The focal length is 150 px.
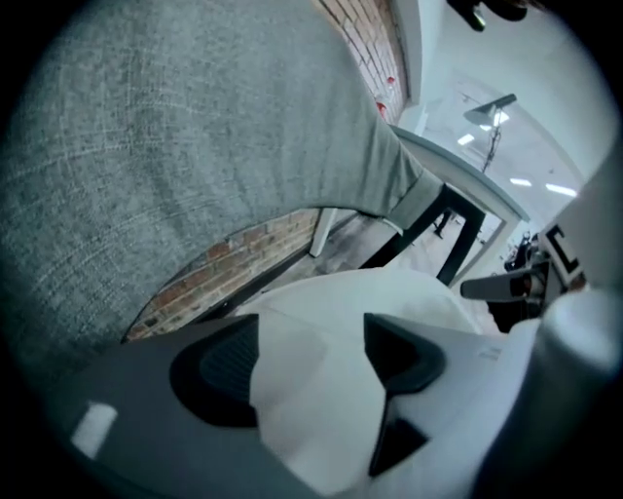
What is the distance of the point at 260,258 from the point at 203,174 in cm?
48.2

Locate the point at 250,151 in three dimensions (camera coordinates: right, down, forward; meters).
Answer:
(-0.041, -0.062, 0.084)

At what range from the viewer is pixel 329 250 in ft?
3.239

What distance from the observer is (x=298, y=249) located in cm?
76.6

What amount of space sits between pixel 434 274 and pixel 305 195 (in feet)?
5.417

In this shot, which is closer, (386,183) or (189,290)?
(386,183)

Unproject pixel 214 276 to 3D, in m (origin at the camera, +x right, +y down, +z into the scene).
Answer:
(-0.277, 0.090, 0.366)

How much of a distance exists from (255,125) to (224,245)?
334mm

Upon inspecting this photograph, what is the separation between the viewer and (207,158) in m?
0.062

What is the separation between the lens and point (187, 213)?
0.198 feet

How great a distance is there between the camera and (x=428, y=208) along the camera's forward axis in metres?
0.212

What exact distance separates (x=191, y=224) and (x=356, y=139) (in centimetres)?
19.0

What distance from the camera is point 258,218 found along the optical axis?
4.79 inches

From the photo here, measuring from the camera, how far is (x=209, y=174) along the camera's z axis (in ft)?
0.217

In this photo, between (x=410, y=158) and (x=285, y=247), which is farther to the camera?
(x=285, y=247)

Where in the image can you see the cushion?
(214,127)

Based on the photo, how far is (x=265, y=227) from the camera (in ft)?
1.466

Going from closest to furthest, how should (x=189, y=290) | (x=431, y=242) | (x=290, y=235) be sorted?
(x=189, y=290)
(x=290, y=235)
(x=431, y=242)
